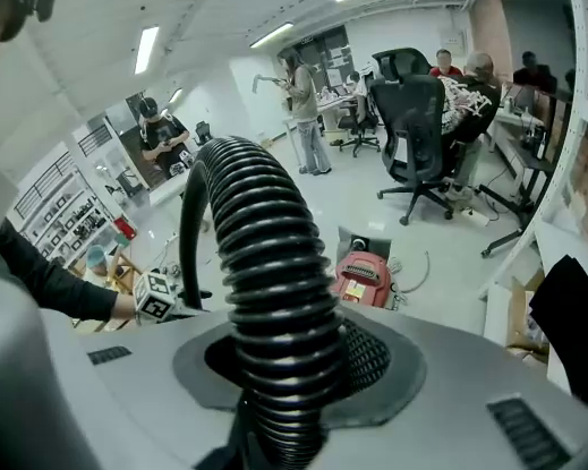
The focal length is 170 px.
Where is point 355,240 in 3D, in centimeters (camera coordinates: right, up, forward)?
(29.0, -3.0, 79.0)

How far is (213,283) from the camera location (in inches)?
56.46

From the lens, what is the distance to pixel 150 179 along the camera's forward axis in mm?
4645

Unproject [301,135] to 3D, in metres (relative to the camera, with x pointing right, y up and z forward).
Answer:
(0.088, 1.175, 1.826)

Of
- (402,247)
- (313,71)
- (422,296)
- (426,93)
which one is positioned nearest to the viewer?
(426,93)

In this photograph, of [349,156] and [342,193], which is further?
[349,156]

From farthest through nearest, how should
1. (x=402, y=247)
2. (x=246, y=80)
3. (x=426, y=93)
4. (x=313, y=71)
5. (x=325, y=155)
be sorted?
(x=246, y=80) > (x=325, y=155) > (x=313, y=71) > (x=402, y=247) > (x=426, y=93)

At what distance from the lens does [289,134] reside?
230.4 cm

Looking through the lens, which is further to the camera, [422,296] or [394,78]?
[422,296]

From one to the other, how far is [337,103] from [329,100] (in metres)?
0.36

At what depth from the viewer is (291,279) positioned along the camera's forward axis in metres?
0.06

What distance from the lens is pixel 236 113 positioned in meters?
3.79

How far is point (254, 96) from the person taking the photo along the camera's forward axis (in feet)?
11.64

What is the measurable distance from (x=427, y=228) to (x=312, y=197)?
118.8cm

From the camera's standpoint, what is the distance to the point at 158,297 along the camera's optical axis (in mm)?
310

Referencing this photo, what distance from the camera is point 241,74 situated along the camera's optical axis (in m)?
3.08

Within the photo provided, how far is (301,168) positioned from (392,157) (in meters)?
1.52

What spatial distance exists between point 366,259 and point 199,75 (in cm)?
594.4

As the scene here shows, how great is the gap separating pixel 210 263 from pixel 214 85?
187.42 inches

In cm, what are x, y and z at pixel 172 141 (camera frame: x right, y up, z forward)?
(-124.0, 91.9, 138.2)

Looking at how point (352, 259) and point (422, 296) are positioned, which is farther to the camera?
point (422, 296)

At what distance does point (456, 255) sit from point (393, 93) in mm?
1111

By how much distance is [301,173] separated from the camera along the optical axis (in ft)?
7.77
